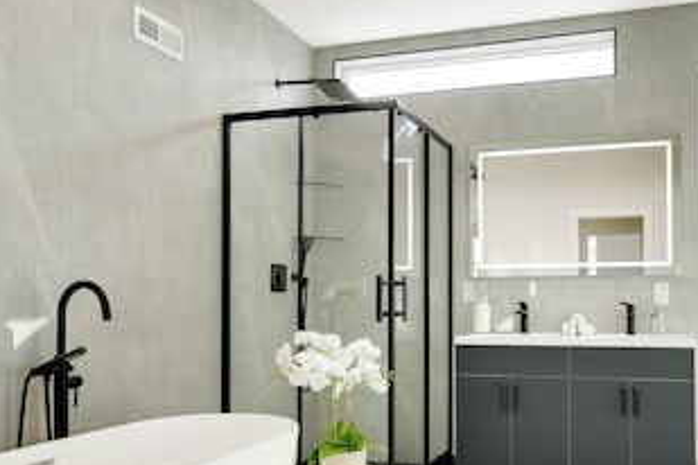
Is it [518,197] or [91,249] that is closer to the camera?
[91,249]

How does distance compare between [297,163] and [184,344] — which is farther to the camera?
[297,163]

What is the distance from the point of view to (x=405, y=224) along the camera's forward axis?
3.78 metres

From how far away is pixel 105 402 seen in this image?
2849 mm

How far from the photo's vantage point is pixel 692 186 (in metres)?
3.58

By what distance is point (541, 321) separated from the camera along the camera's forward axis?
3.88 meters

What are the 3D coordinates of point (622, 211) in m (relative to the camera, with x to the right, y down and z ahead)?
(1.66, -0.13, 3.75)

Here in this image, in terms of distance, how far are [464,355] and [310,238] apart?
114cm

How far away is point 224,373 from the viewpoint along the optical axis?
11.7 feet

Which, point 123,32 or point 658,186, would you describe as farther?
point 658,186

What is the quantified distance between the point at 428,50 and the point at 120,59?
202 cm

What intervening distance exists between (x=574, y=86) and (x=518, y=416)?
203 cm

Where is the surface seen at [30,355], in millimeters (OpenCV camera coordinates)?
(-1138, 463, 2562)

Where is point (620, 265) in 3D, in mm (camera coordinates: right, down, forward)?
(1637, 197, 3712)

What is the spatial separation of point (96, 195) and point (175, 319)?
28.3 inches

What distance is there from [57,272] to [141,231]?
484 millimetres

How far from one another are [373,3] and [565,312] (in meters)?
2.15

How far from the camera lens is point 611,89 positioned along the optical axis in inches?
151

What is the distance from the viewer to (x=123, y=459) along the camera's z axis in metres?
2.58

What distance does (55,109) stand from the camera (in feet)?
8.94

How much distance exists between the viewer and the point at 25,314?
2.54 m
